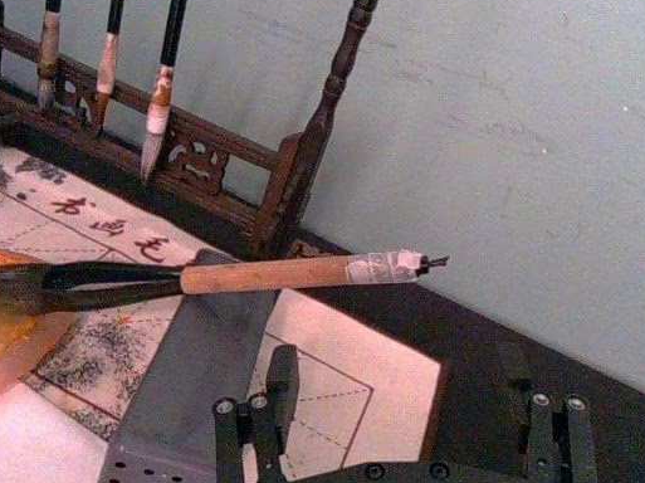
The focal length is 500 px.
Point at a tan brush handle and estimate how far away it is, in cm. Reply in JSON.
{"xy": [372, 268], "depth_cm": 21.7}
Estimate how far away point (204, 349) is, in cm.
22.1
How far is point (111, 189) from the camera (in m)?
0.398
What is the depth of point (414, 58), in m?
0.386
